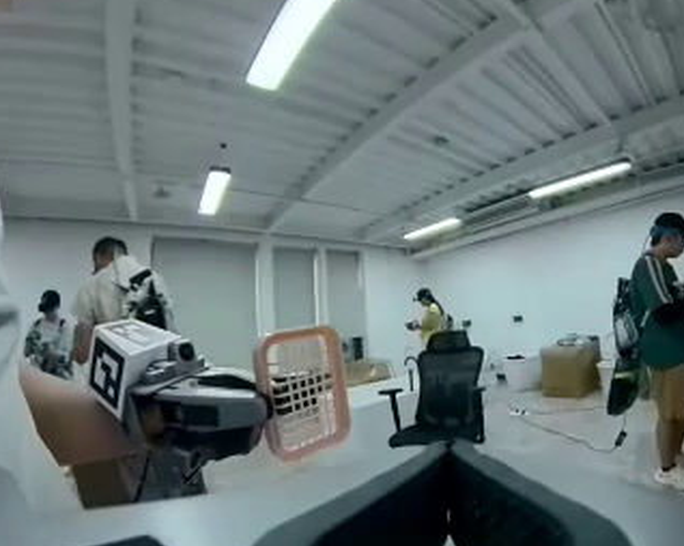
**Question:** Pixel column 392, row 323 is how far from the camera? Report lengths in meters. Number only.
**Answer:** 5.507

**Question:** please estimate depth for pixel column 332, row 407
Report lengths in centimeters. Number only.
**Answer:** 31.6

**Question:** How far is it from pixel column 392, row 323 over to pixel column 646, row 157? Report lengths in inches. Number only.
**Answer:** 177.8

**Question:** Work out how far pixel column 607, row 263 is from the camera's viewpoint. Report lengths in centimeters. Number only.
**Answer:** 336.6

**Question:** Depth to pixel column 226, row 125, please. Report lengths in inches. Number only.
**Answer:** 110.9

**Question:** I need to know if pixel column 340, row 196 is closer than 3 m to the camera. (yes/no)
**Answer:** No

